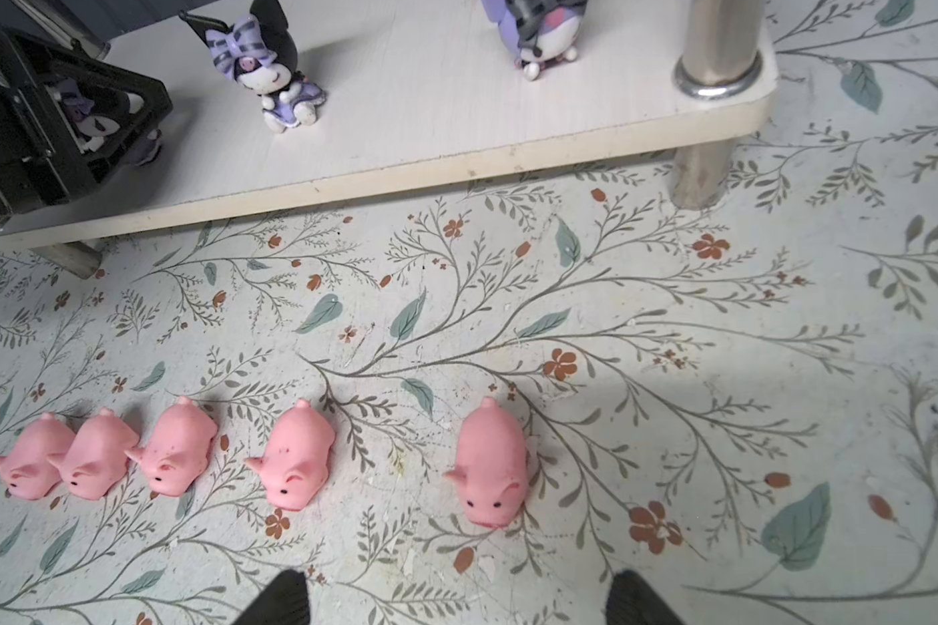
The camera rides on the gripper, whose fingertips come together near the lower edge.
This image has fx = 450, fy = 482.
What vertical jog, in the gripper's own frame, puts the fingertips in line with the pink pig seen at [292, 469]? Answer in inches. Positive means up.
-2.4
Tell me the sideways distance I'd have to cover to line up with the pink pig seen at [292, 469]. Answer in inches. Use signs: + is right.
-3.0
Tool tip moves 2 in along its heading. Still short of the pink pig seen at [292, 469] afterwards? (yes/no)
Yes
